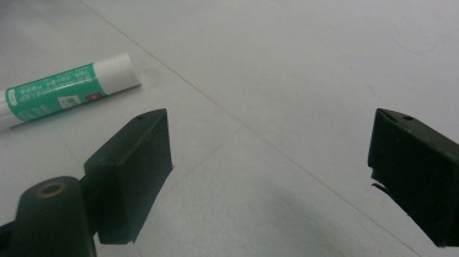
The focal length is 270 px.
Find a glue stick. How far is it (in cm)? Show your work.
Location: (31, 100)
Edges: (54, 75), (65, 109)
Span in the image = sqrt((65 - 54)^2 + (109 - 75)^2) = 36 px
True span ≈ 2.4 cm
Depth = focal length * true span / span in the image = 270 * 2.4 / 36 = 18.0 cm
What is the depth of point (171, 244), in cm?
13.6
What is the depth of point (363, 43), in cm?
22.9
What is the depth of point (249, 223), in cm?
14.0
